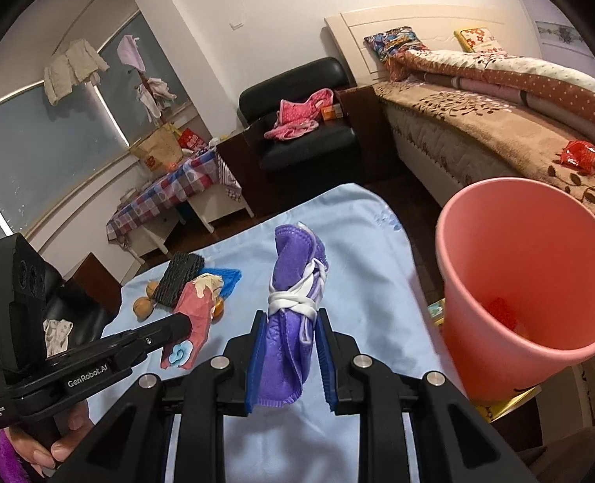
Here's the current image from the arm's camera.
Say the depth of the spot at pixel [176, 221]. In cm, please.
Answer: 201 cm.
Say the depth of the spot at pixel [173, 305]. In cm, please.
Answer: 31 cm.
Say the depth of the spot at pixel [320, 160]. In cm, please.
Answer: 122 cm.
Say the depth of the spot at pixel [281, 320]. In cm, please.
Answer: 11 cm.
